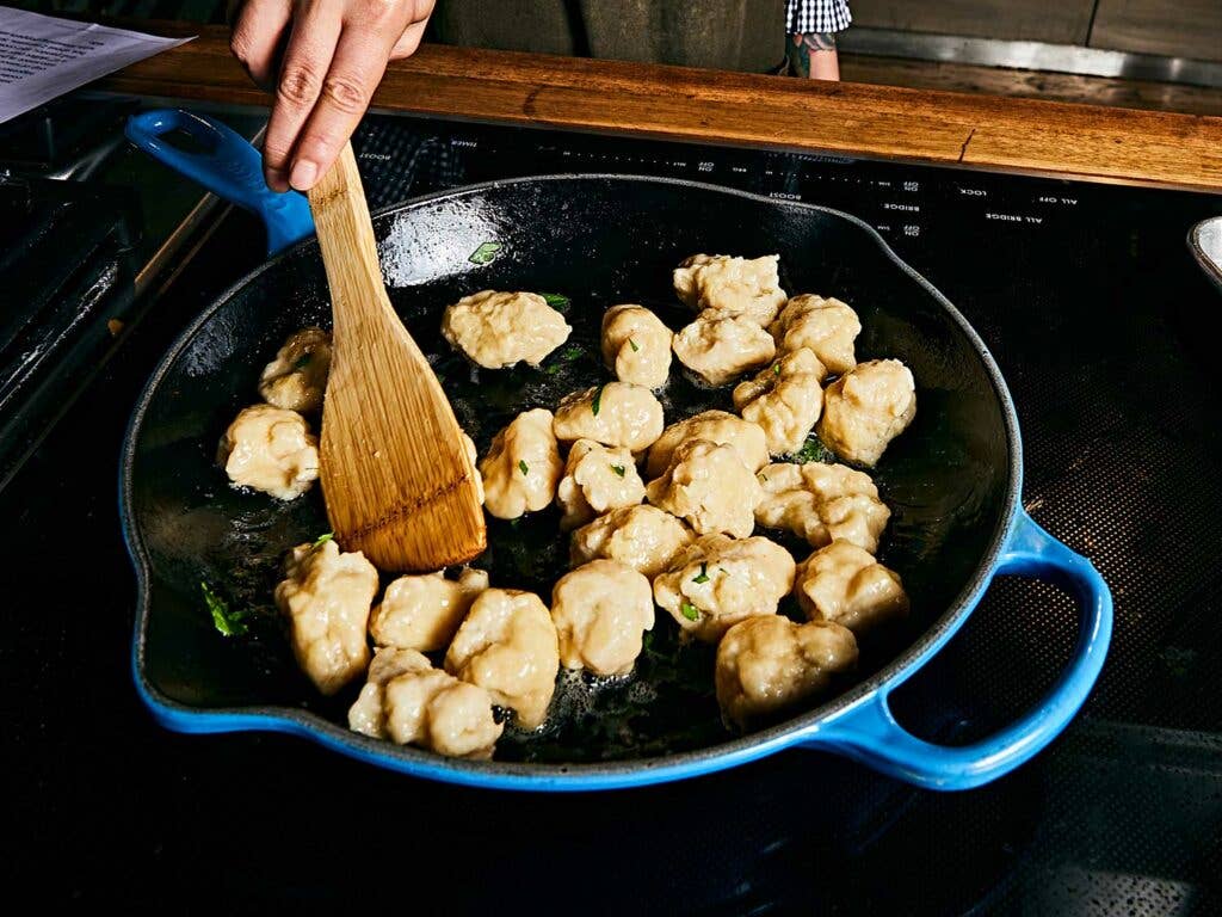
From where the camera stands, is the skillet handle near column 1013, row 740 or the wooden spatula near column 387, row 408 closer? the skillet handle
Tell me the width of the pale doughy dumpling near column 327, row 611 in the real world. about 2.8 cm
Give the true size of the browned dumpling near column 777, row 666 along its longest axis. about 4.6 cm
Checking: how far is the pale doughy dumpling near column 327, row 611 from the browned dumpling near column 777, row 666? about 14.7 cm
